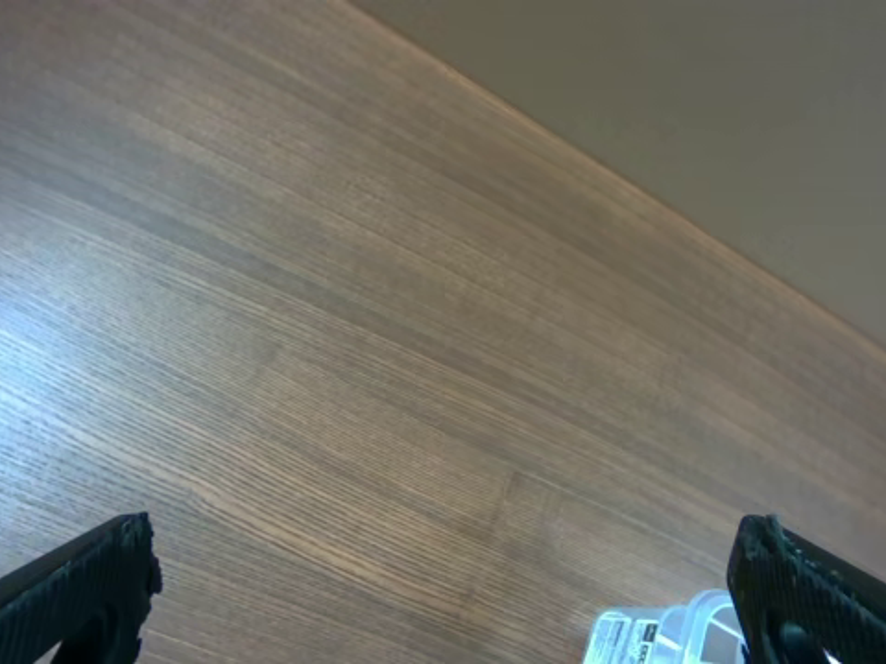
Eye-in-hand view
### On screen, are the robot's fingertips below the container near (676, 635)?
no

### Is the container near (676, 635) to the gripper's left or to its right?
right

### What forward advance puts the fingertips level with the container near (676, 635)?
around 12.2 centimetres

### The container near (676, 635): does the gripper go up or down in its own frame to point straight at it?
down

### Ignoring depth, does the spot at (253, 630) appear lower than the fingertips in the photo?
yes

